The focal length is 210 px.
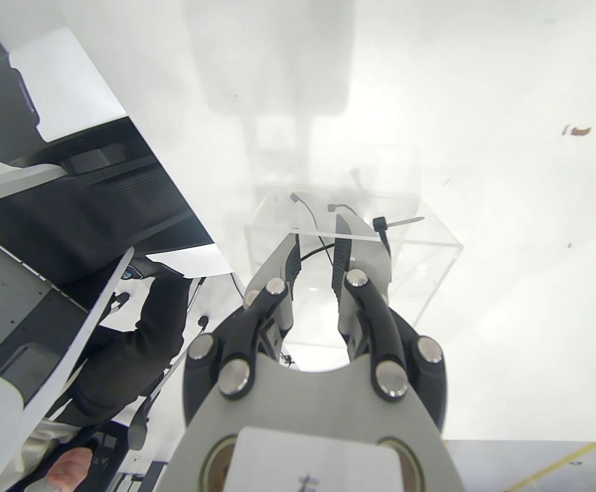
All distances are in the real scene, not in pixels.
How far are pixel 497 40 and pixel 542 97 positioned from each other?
34 mm

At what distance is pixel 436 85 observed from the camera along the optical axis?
0.092 metres

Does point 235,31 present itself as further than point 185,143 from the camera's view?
No

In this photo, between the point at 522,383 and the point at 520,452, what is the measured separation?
12.946 feet

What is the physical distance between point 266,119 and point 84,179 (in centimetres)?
52.8

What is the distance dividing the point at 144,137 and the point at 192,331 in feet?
5.565

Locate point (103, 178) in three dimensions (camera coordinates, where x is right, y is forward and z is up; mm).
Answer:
(-434, 423, 105)

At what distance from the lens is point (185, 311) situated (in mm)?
756

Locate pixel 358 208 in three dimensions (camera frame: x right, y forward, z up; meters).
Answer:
(0.026, 0.127, 0.014)

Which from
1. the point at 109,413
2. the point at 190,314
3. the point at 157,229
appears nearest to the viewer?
the point at 157,229

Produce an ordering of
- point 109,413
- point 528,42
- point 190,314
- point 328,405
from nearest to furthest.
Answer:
point 328,405 → point 528,42 → point 109,413 → point 190,314

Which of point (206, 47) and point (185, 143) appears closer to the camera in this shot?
point (206, 47)

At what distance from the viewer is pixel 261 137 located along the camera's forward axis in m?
0.108

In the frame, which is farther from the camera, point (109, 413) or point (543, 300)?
point (109, 413)

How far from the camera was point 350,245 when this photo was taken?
0.102m

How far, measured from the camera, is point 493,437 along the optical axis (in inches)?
13.47

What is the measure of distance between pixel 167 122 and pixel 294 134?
6.5 cm

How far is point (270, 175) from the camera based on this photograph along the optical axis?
0.119 metres

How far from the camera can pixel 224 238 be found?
14.6 centimetres

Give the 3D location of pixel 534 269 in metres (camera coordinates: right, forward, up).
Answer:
(0.152, 0.144, -0.027)

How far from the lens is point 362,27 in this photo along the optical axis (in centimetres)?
8.3

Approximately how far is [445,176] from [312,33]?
3.66 inches

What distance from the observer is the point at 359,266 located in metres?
0.096
